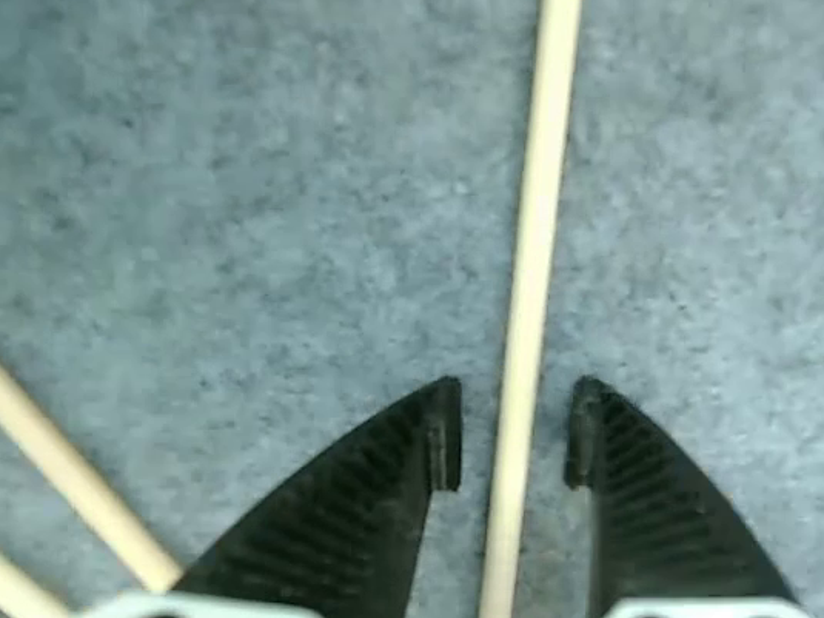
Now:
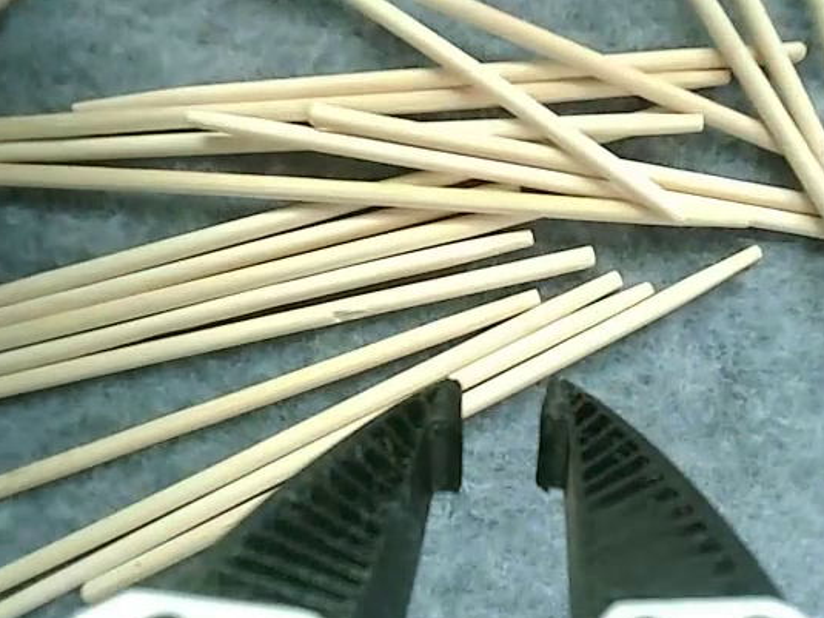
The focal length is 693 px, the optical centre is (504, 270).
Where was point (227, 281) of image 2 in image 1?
out of view
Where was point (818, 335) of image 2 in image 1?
out of view
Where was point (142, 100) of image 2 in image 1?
out of view
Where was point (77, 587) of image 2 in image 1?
out of view
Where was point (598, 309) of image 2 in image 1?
out of view
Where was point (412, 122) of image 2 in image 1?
out of view
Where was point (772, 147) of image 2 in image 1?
out of view
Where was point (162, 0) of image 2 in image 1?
out of view
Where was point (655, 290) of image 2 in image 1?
out of view
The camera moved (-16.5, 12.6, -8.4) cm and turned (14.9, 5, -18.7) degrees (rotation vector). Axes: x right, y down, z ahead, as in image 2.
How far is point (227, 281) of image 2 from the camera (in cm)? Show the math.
Same point in image 1: out of view, so can't triangulate
Estimated depth ≈ 17.6 cm
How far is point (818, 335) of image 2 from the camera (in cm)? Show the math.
Same point in image 1: out of view, so can't triangulate
Estimated depth ≈ 18.7 cm
